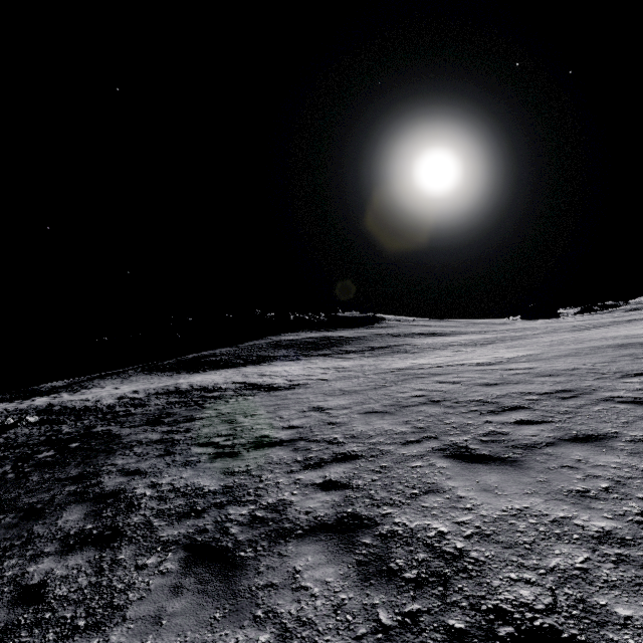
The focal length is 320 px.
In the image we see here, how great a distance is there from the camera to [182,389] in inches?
929

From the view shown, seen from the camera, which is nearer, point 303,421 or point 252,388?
point 303,421

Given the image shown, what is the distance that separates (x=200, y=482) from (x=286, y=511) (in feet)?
8.99

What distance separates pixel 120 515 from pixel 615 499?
746cm

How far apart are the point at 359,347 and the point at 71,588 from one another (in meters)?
38.4

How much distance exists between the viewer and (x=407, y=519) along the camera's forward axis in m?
3.95

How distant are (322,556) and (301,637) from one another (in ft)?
3.06

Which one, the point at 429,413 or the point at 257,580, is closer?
the point at 257,580

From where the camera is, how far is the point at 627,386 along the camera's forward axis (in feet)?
24.7

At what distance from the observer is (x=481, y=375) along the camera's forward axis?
12250 millimetres

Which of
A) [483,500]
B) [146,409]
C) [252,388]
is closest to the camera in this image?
[483,500]

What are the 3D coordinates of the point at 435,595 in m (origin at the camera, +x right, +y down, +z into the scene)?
(1.01, 2.42, 2.84)

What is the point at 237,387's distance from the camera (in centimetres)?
2198

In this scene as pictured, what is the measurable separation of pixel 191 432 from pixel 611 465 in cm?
1108

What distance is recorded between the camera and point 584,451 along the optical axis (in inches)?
188

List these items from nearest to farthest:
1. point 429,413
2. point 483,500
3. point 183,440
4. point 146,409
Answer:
point 483,500 → point 429,413 → point 183,440 → point 146,409

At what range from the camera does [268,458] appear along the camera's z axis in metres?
7.13

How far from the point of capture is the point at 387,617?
274cm

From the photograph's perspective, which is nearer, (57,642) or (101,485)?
(57,642)

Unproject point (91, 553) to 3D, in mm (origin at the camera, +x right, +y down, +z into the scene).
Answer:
(-3439, 3469, 4816)

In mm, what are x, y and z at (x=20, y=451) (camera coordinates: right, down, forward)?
(-12716, 5498, 13586)

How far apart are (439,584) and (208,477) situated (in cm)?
522

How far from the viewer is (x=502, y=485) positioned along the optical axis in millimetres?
4266
